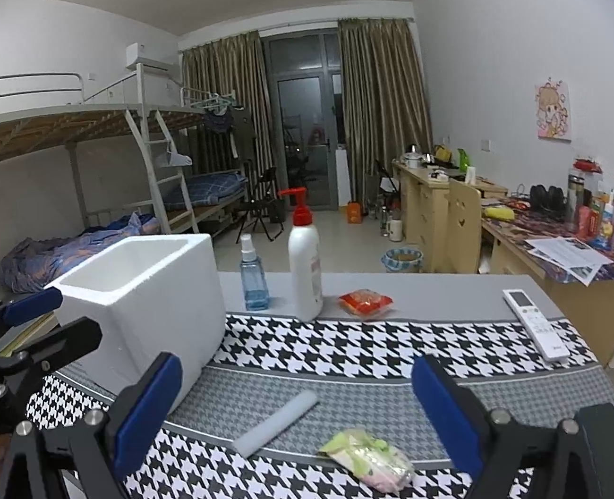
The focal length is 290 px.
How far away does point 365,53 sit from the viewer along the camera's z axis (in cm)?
310.7

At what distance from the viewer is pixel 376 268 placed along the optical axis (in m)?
2.310

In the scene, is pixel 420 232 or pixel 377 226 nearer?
pixel 420 232

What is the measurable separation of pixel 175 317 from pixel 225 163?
3989 millimetres

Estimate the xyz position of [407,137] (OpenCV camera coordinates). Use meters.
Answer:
(1.328, -1.493, 3.468)

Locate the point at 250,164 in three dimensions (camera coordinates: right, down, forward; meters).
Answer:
(-0.760, -1.179, 3.802)

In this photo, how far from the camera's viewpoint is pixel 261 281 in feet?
1.571

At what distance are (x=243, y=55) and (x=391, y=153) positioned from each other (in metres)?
2.468

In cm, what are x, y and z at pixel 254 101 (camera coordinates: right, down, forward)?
(-69.1, -204.2, 356.7)

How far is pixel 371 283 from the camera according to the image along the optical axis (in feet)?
1.779

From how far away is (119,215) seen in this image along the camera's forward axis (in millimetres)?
2357

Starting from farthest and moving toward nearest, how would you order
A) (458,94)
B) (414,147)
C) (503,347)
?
(414,147) > (458,94) > (503,347)

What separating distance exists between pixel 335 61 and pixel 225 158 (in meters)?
2.095

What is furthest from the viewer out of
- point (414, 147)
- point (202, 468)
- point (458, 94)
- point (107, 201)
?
point (414, 147)

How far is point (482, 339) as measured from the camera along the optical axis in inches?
13.94

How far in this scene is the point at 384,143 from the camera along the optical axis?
11.587 feet

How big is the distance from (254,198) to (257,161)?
51.6 centimetres

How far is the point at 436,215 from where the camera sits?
1696 millimetres

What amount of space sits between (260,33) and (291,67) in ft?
2.371

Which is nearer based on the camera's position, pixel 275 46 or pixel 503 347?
pixel 503 347

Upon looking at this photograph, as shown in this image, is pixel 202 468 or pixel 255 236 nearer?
pixel 202 468

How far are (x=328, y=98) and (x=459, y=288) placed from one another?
3.791m

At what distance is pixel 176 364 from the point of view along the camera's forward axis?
101mm
